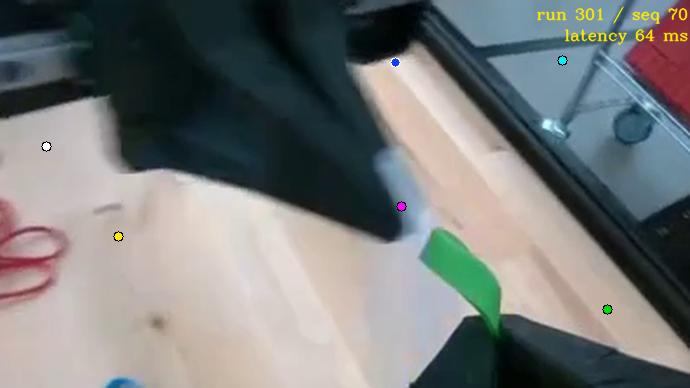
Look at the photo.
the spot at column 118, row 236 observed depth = 38.1 centimeters.
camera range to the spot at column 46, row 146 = 42.5 centimeters.
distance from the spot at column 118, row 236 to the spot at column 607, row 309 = 33.8 centimeters.
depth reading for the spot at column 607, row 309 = 39.0 centimeters.
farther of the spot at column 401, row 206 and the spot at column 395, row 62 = The spot at column 395, row 62.
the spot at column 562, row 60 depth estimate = 206.8 centimeters.
